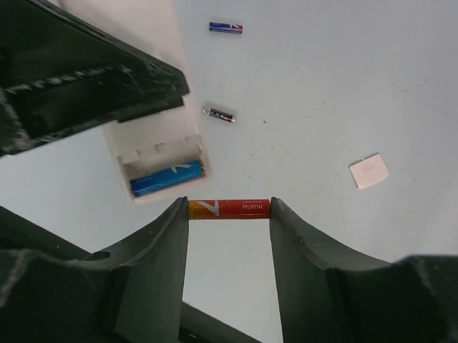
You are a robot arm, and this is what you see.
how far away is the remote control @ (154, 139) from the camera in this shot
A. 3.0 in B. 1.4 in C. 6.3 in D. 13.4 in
C.
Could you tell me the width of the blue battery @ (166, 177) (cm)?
1.0 cm
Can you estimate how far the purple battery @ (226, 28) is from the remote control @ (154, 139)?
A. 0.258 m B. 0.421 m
A.
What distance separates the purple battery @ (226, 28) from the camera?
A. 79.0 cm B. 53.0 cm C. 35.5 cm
C.
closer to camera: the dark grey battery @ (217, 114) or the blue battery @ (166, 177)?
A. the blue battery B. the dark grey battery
A.
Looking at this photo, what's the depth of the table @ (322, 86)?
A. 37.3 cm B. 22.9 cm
A.
